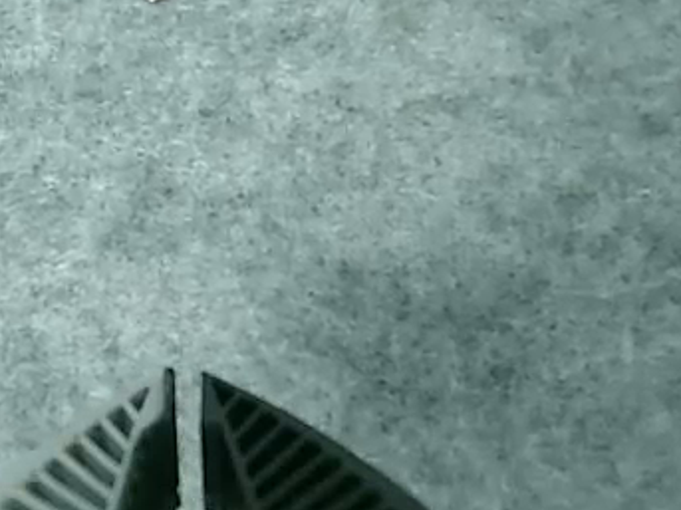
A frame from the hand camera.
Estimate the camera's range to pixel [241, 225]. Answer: 17.5 centimetres
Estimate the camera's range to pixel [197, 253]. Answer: 17.4 centimetres
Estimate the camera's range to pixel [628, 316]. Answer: 17.3 centimetres
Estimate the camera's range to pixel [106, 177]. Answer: 17.6 centimetres
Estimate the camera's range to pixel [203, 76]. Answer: 17.9 centimetres
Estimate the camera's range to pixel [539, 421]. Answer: 17.0 centimetres
